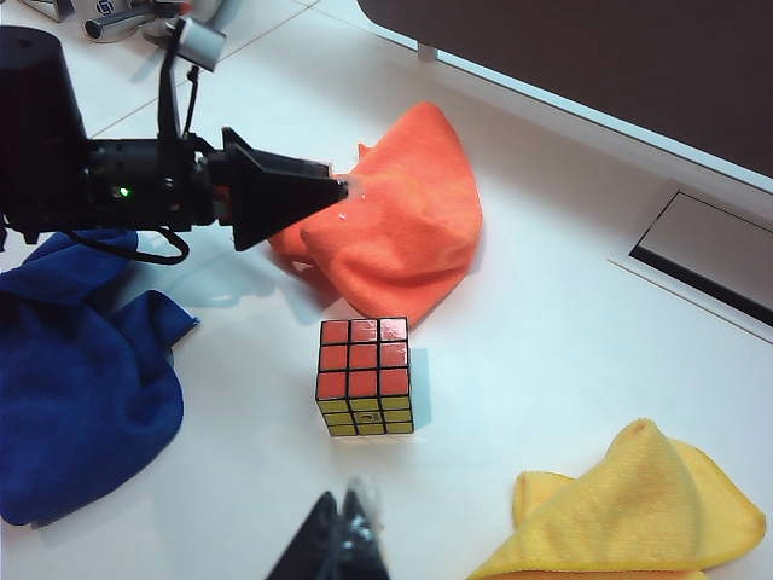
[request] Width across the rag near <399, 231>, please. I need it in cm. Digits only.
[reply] 13.3
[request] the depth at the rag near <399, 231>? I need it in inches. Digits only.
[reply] 16.7
